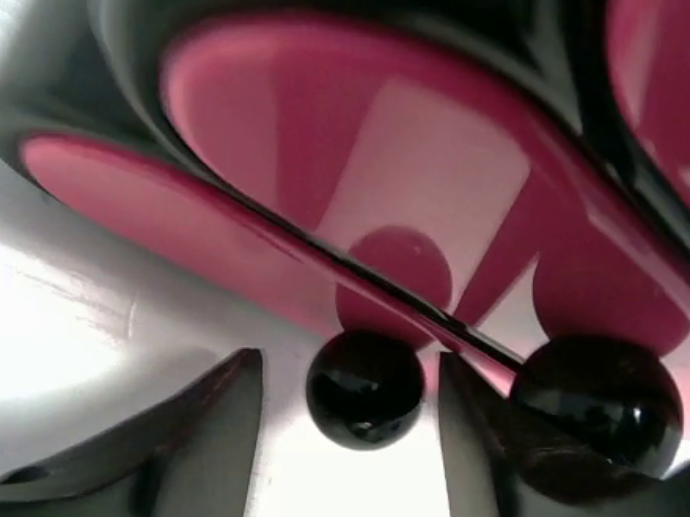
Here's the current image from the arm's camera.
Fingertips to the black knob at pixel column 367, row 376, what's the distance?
16 millimetres from the fingertips.
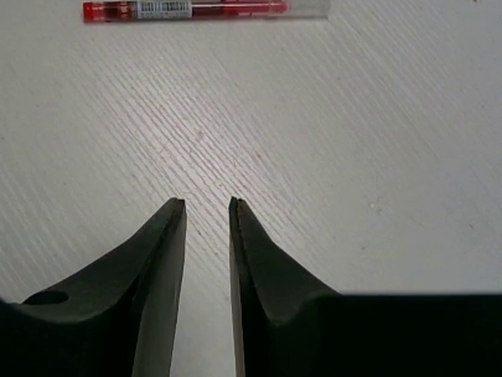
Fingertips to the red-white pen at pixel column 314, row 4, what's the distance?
186 millimetres from the fingertips.
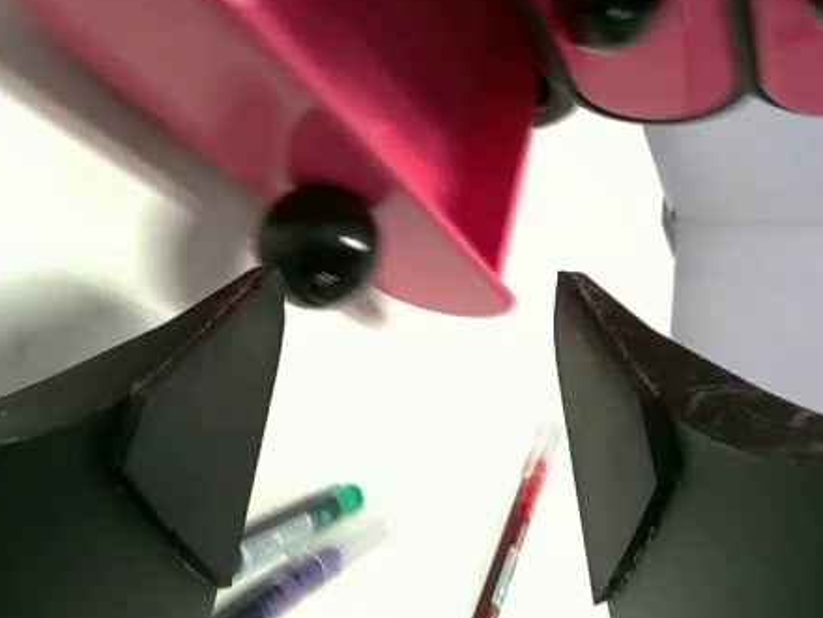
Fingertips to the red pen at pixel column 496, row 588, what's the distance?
261 millimetres from the fingertips.
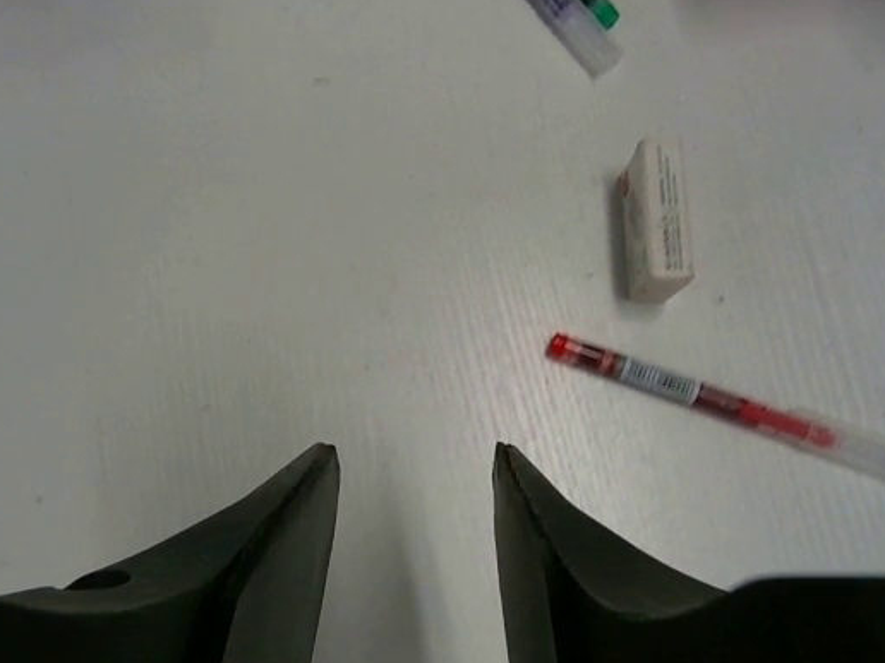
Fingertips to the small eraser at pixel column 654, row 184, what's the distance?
156 millimetres from the fingertips.
